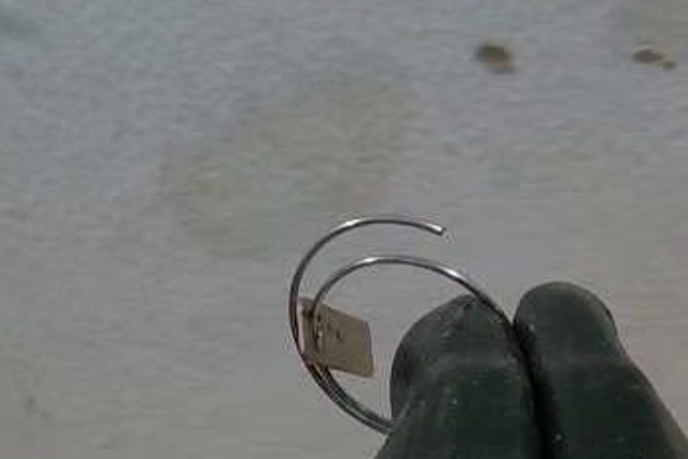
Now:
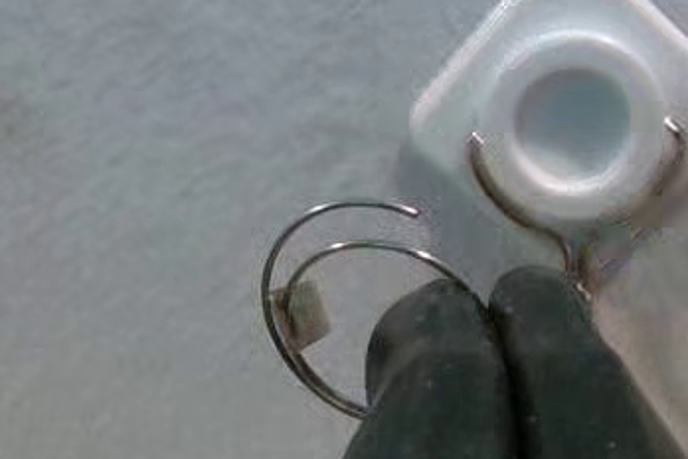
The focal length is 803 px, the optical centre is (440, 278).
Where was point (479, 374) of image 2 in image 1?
on the gripper
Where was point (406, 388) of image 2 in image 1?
on the gripper
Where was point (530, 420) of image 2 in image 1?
on the gripper
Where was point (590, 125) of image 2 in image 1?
out of view
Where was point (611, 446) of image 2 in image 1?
on the gripper
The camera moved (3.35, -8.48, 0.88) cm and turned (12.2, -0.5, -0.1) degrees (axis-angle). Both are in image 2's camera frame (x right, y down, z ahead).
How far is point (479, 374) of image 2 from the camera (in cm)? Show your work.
Match in image 1: it moves with the camera, so can't triangulate
Estimated depth ≈ 7.3 cm
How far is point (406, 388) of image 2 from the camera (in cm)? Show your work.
Match in image 1: it moves with the camera, so can't triangulate
Estimated depth ≈ 7.1 cm
